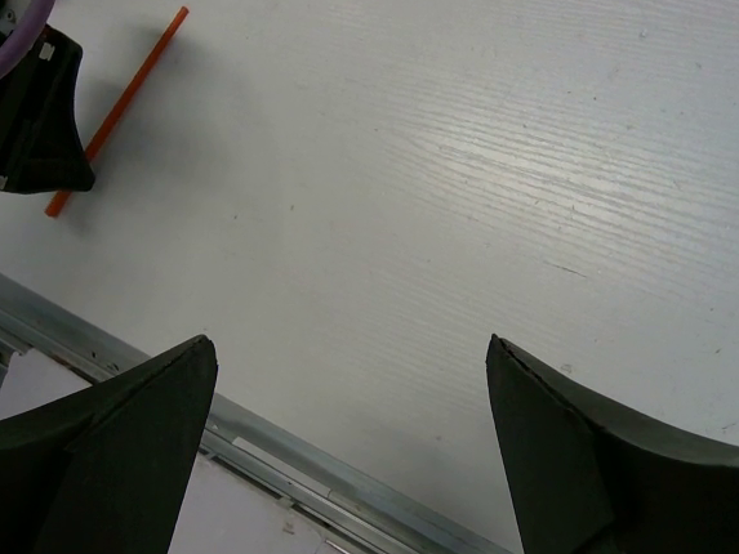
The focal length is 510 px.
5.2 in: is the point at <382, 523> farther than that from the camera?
Yes
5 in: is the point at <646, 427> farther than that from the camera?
No
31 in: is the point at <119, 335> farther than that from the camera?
No
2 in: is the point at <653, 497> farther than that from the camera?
Yes
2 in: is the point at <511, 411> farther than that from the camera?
Yes
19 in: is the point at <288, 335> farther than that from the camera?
No
